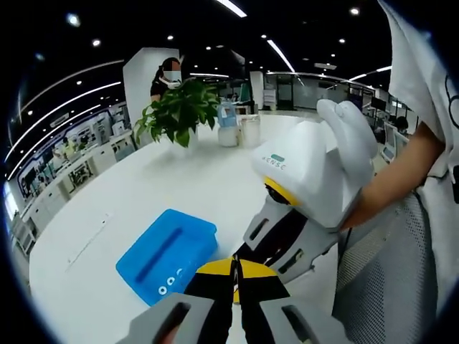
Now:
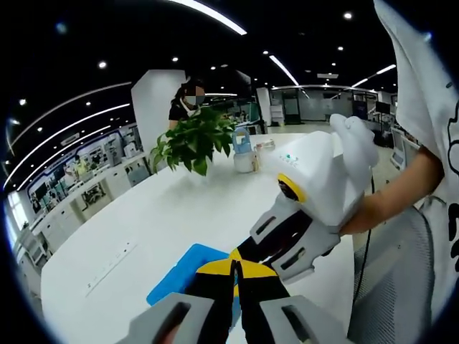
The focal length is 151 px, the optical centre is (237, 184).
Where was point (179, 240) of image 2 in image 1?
[155, 209]
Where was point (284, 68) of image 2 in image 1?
[281, 53]
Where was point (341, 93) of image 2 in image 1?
[338, 85]
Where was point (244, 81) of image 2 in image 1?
[238, 61]
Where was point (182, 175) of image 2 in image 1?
[165, 148]
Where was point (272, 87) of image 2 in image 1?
[267, 72]
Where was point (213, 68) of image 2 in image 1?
[208, 48]
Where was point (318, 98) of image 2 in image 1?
[313, 87]
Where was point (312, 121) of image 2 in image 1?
[305, 108]
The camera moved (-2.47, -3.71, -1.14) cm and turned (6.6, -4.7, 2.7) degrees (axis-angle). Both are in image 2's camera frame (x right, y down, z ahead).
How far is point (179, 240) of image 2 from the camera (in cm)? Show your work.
In image 1: (155, 209)
Lens distortion: too large to triangulate
Depth by eye ~ 38.4 cm
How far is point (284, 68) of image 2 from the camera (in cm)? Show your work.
In image 1: (281, 53)
Lens distortion: too large to triangulate
Depth by eye ~ 367.3 cm
